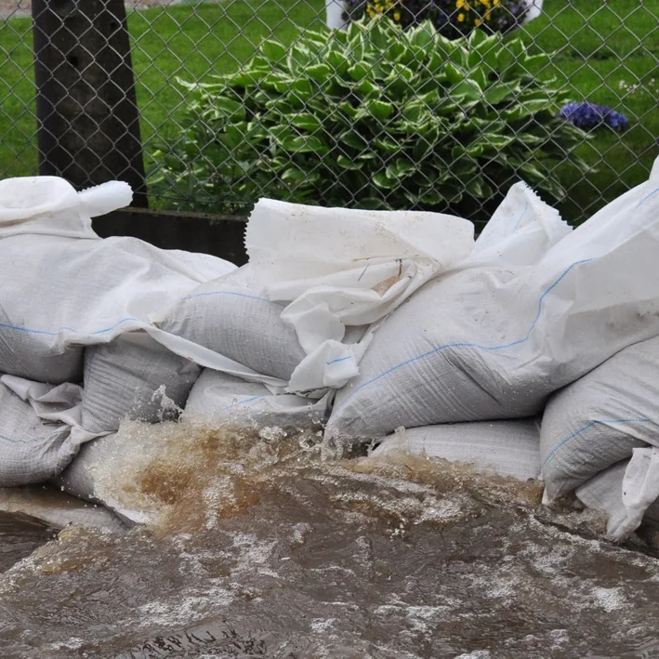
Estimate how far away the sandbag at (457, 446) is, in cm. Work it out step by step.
Endpoints: (369, 453), (539, 453)
True span ≈ 37.8 cm
Span in the image = 539 − 369 = 170 px
Focal length ≈ 1190 px
Depth = focal length × true span / span in the image = 1190 × 37.8 / 170 = 264.6 cm
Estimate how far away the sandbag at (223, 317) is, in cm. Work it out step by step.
Endpoints: (180, 300), (304, 356)
True span ≈ 32.4 cm
Span in the image = √((304 − 180)² + (356 − 300)²) = 136 px
Depth = focal length × true span / span in the image = 1190 × 32.4 / 136 = 283.5 cm
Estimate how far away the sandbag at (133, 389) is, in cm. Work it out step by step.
Endpoints: (83, 375), (199, 375)
True span ≈ 28.4 cm
Span in the image = 199 − 83 = 116 px
Depth = focal length × true span / span in the image = 1190 × 28.4 / 116 = 291.3 cm
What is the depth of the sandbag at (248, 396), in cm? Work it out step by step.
Endpoints: (190, 391), (328, 410)
True span ≈ 32.8 cm
Span in the image = √((328 − 190)² + (410 − 391)²) = 139 px
Depth = focal length × true span / span in the image = 1190 × 32.8 / 139 = 280.8 cm
